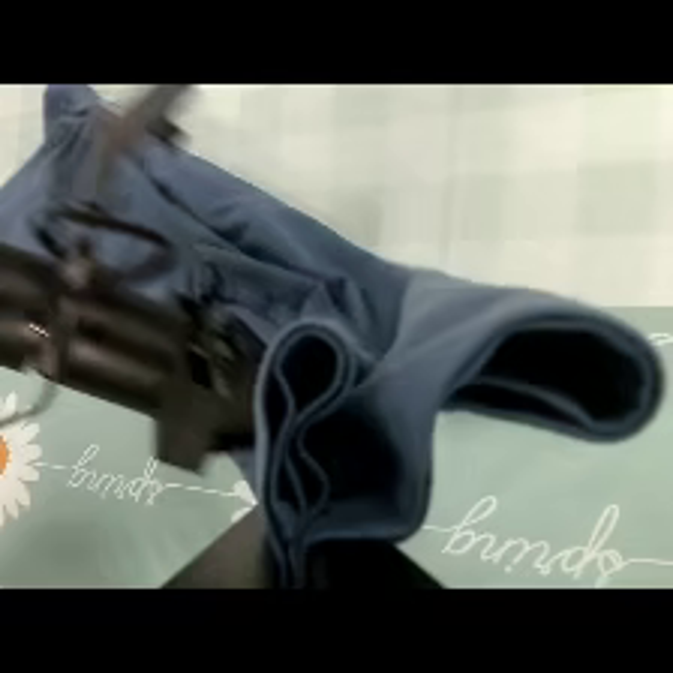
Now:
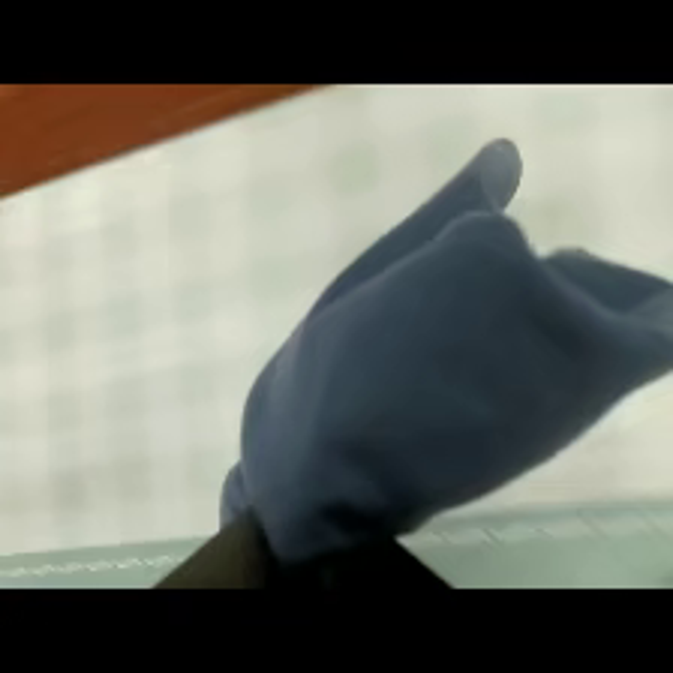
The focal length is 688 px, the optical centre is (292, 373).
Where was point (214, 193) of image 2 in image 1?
out of view
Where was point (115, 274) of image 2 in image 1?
out of view
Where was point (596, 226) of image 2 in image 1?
out of view
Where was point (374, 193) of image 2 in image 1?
out of view
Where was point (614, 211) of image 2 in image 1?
out of view
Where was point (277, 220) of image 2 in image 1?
out of view
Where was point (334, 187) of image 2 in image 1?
out of view
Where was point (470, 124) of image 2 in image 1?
out of view
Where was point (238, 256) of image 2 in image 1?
out of view
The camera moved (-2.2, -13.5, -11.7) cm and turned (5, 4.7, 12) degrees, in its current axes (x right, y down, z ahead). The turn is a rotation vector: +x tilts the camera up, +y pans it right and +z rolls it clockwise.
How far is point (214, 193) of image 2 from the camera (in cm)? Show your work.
Match in image 1: out of view, so can't triangulate
Depth by eye ≈ 61.6 cm
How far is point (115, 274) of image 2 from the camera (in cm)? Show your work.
Match in image 1: out of view, so can't triangulate
Depth by eye ≈ 66.0 cm
